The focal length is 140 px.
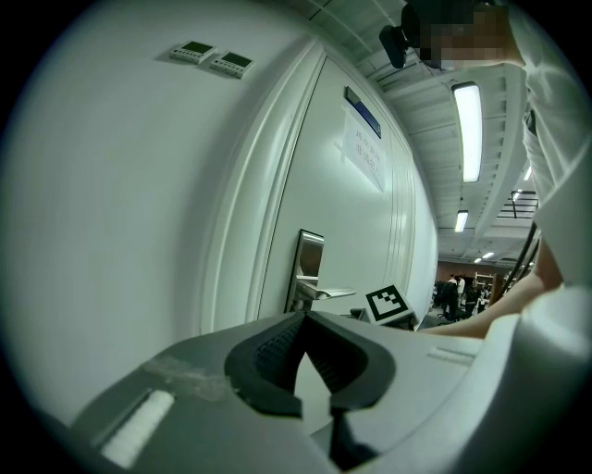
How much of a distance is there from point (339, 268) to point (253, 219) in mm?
276

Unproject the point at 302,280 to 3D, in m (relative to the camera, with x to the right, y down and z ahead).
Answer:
(0.009, 0.094, 0.301)

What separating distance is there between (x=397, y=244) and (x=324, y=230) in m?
0.557

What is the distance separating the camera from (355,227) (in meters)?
0.423

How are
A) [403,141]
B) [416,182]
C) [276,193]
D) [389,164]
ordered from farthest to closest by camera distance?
[416,182], [403,141], [389,164], [276,193]

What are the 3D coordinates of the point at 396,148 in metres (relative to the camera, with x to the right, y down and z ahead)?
(0.623, -0.571, 0.687)

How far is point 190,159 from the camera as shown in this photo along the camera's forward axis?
17.3cm

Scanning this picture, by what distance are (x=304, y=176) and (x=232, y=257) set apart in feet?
0.768

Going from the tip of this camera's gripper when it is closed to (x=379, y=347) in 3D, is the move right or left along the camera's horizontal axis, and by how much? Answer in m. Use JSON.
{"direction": "right", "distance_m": 0.028}

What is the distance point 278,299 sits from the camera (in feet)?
0.928

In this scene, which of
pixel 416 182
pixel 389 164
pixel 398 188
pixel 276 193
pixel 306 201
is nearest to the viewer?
pixel 276 193

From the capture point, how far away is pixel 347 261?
0.406 metres

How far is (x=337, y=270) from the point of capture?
381 millimetres

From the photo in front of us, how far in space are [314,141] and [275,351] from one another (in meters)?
0.408

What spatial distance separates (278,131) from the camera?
0.246 meters

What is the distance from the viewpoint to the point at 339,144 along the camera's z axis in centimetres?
37.6

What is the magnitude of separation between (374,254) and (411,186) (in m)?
0.739

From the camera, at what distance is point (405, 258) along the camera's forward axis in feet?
2.501

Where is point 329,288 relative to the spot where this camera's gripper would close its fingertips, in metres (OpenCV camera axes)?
(0.079, 0.084, 0.257)

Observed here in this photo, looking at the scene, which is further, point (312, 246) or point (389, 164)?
point (389, 164)

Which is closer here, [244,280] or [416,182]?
[244,280]

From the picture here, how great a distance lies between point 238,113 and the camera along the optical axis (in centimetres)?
20.3

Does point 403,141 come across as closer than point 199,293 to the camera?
No

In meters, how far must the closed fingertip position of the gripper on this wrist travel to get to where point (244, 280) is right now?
0.156

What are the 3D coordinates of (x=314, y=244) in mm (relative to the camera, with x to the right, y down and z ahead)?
(37, 15, 319)

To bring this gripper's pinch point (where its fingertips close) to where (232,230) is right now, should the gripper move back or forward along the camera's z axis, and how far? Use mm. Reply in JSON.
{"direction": "forward", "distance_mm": 95}

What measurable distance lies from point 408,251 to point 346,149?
2.532 ft
